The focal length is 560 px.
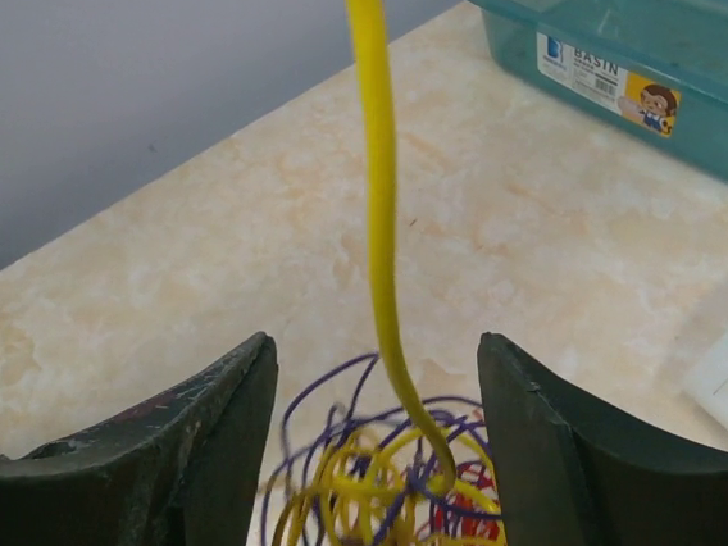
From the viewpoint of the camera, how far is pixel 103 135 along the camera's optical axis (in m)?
0.51

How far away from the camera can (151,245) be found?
18.02 inches

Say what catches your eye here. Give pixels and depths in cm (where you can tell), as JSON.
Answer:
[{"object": "taut yellow cable", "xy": [377, 189]}, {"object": "teal basin", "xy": [723, 62], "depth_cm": 45.6}]

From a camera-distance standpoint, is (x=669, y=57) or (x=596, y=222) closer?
(x=596, y=222)

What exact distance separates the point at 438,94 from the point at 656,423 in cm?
33.7

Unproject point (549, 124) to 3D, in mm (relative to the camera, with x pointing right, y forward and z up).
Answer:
(154, 451, 123)

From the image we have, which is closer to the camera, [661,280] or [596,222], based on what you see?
[661,280]

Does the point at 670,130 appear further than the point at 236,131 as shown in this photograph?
No

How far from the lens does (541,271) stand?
36.8 centimetres

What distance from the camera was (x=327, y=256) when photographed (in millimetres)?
413

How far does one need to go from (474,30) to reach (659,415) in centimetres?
42.2

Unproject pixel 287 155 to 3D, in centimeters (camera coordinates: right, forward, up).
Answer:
(-6.6, 49.1, 10.3)

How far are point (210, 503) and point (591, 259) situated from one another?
12.94 inches

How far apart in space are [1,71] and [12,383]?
239 mm

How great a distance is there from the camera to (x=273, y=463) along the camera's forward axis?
326 mm

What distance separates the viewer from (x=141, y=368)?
0.39m

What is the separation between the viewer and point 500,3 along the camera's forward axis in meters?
0.42

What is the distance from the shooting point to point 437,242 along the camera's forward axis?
0.40m
